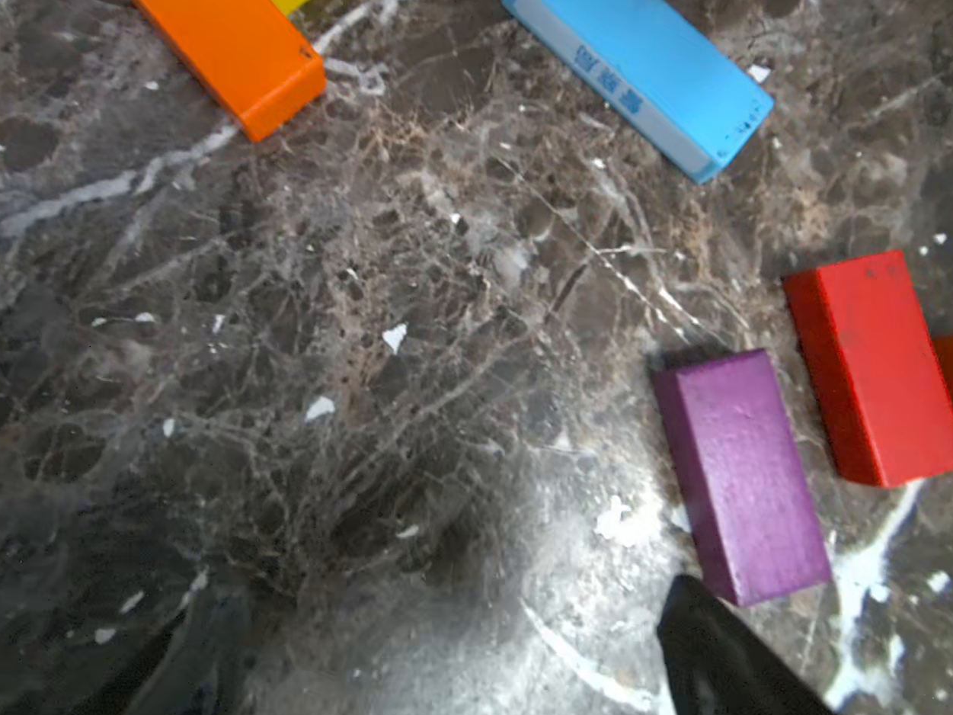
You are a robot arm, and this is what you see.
(1) Quick one: is the purple block under 20 mm wide? (yes/no)
Solution: no
(2) Estimate depth: the purple block. Answer in millimetres. Roughly is fine.
Solution: 139
